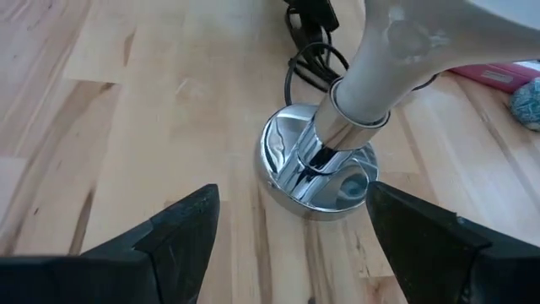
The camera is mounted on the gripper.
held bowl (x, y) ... Not visible
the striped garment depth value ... No striped garment visible
point (18, 113) z distance from camera ... 19.2 centimeters
point (477, 261) or the round silvery socket nearer camera ... Point (477, 261)
